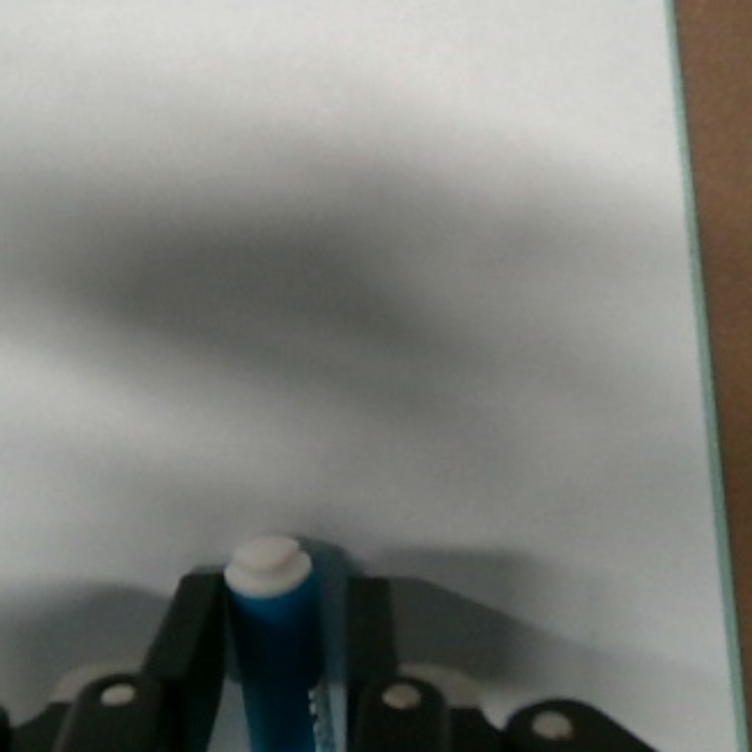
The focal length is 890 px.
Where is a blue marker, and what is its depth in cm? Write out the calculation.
Location: (268, 572)
Edges: (246, 702), (325, 692)
Span in pixels = √((325 - 246)² + (702 - 692)²) = 80 px
Real span ≈ 1.4 cm
Depth = focal length × real span / span in pixels = 890 × 1.4 / 80 = 15.6 cm
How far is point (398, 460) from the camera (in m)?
0.159
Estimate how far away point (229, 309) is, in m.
0.154
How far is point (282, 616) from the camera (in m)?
0.150
